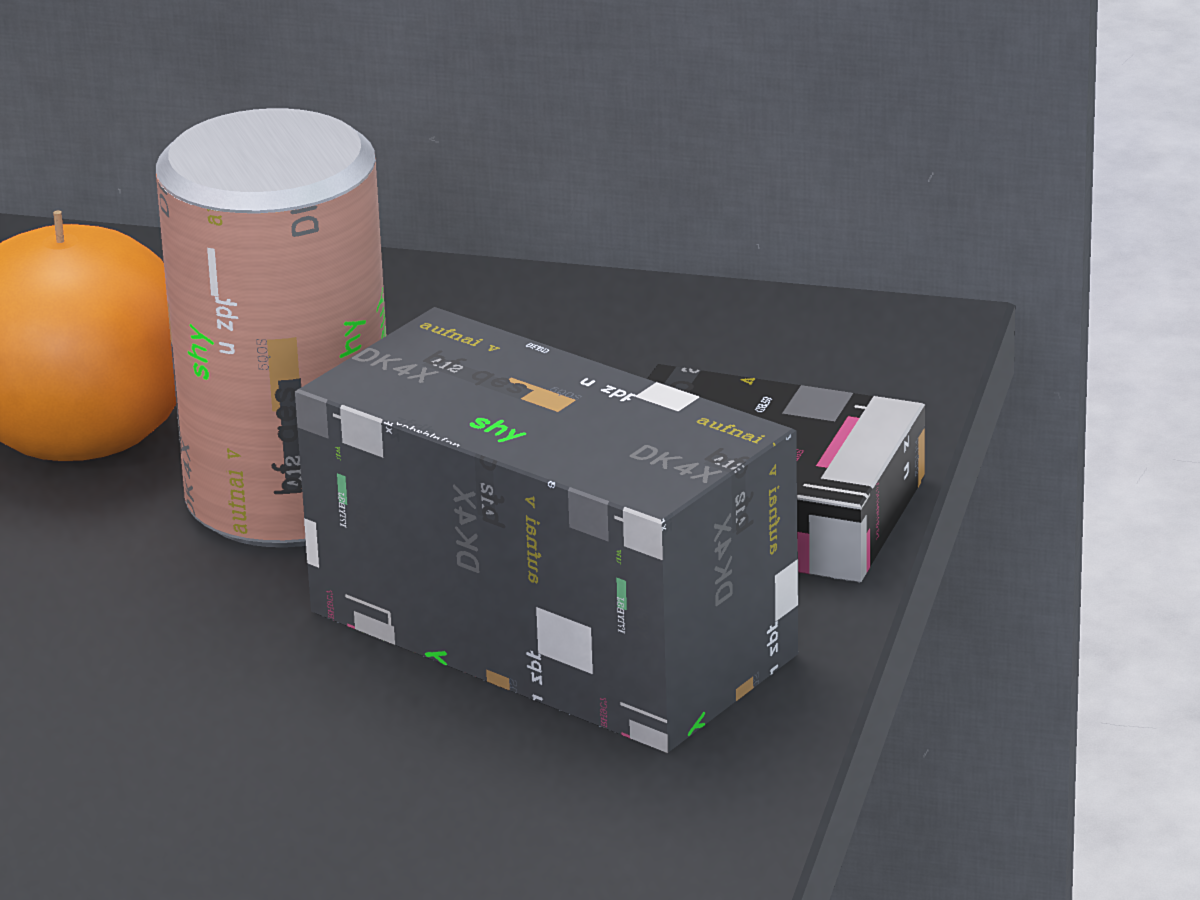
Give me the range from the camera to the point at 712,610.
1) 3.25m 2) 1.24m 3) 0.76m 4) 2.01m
2)
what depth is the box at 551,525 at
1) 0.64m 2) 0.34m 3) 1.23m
3)
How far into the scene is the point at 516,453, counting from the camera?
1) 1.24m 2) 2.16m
1)
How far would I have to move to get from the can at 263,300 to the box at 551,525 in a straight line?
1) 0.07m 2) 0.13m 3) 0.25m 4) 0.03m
2)
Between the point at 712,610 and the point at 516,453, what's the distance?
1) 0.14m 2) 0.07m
2)
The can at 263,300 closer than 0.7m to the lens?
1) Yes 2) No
2)
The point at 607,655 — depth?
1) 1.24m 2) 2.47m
1)
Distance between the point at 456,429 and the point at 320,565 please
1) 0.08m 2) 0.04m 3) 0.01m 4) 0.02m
1)
